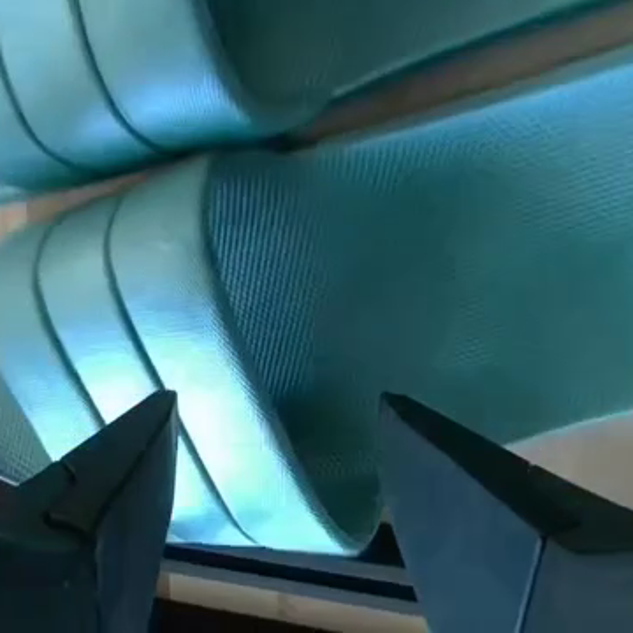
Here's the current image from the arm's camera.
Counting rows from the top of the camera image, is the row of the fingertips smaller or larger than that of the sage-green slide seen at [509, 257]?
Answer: larger
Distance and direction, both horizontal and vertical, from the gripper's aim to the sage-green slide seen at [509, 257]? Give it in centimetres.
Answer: 5.8 cm right, 2.2 cm up
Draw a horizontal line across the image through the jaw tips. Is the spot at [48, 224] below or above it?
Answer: above
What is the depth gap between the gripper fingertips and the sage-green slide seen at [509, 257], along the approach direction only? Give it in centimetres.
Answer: 4.2 cm
